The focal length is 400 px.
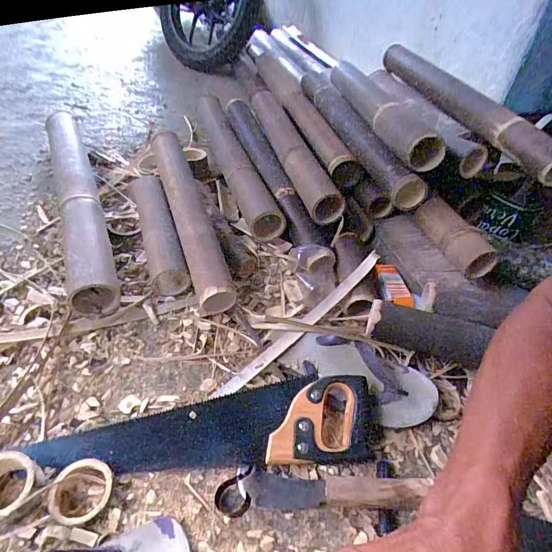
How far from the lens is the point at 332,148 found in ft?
2.76

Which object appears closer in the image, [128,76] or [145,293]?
[145,293]

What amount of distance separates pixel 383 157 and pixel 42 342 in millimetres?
666

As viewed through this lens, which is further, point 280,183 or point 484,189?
point 280,183

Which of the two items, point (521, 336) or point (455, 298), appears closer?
point (521, 336)

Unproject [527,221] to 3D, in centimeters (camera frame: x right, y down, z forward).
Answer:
(46.3, -10.1, 72.8)

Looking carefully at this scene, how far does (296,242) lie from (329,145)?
22.5 centimetres

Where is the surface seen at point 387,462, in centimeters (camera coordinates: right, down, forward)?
(14.6, 24.4, 51.7)

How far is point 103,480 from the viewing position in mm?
470

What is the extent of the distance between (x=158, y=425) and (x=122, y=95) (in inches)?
42.30

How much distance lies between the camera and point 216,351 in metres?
0.62

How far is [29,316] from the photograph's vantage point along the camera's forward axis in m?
0.63

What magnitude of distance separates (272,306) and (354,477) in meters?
0.31

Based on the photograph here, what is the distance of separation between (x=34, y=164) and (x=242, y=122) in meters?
0.50

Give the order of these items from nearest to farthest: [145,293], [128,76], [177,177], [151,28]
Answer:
[145,293] → [177,177] → [128,76] → [151,28]

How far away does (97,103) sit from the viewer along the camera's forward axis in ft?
3.83

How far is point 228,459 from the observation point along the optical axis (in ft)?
1.66

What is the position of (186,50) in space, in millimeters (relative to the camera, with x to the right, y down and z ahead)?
(-297, -747, 1306)

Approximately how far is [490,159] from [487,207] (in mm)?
86

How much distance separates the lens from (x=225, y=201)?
0.86 meters

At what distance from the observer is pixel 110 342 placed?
611mm

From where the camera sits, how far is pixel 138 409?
0.54 meters

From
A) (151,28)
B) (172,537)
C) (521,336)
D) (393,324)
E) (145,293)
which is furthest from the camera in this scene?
(151,28)
